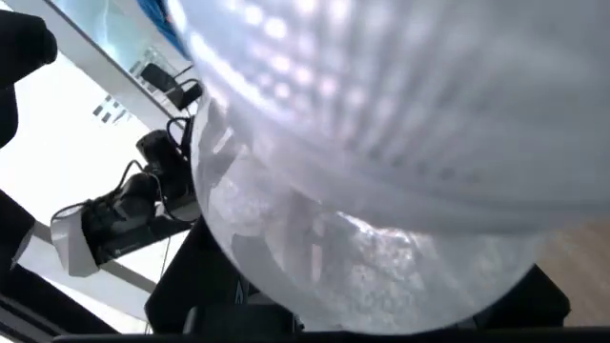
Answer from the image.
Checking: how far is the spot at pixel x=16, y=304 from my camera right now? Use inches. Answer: 8.9 inches.
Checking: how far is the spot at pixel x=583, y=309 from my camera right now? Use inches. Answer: 14.9 inches.
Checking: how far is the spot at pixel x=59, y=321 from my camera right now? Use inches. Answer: 9.9 inches.
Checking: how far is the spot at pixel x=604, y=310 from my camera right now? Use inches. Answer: 14.5 inches.
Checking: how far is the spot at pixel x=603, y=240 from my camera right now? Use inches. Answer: 16.1 inches.
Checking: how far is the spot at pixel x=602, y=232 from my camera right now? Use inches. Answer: 16.3 inches.
